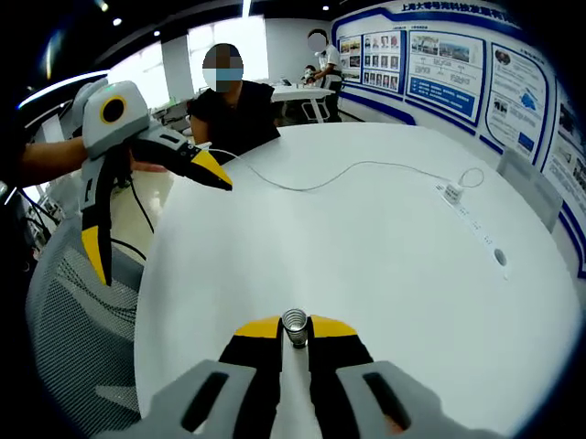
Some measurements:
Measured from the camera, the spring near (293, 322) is 4.5 inches away.
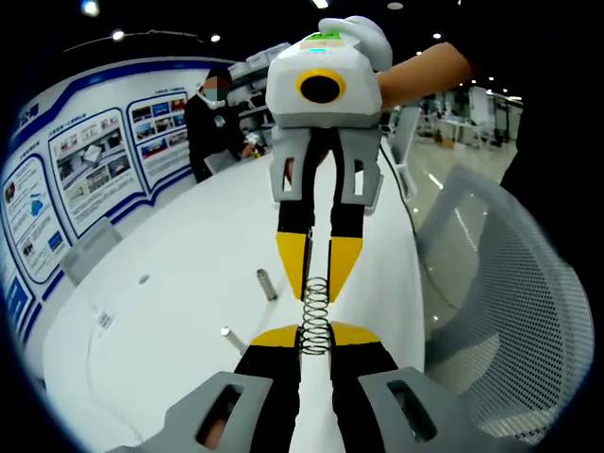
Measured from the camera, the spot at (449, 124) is 139.4 inches away.
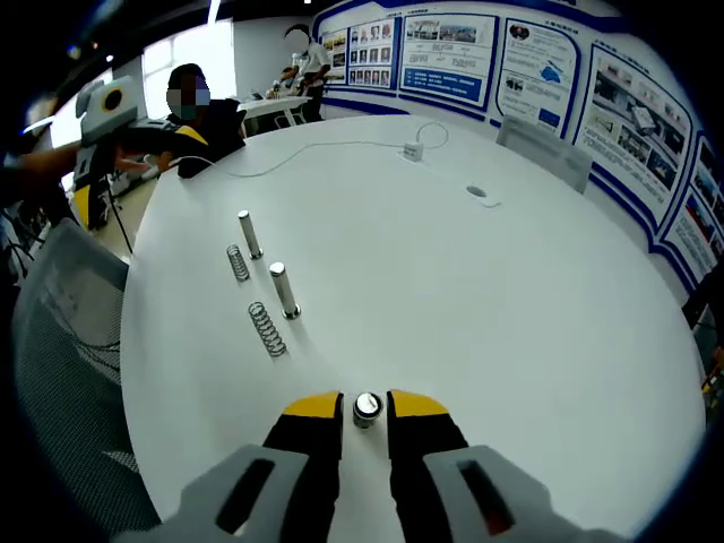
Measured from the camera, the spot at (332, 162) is 17.6 inches away.
